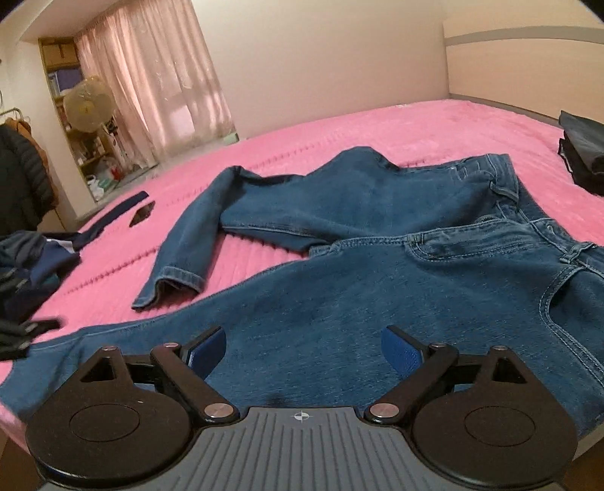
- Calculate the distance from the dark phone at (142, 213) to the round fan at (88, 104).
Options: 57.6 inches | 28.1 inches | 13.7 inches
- 57.6 inches
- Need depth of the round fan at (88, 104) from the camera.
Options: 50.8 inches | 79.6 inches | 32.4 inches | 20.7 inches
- 50.8 inches
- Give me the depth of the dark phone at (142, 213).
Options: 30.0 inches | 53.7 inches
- 30.0 inches
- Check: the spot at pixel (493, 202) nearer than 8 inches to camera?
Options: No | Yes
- No
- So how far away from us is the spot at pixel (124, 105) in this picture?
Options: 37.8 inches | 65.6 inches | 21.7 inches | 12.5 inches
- 65.6 inches
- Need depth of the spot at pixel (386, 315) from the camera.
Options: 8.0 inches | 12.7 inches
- 8.0 inches
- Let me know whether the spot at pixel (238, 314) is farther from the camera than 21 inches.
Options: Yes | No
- No
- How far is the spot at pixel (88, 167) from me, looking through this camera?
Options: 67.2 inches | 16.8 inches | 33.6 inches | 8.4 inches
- 67.2 inches
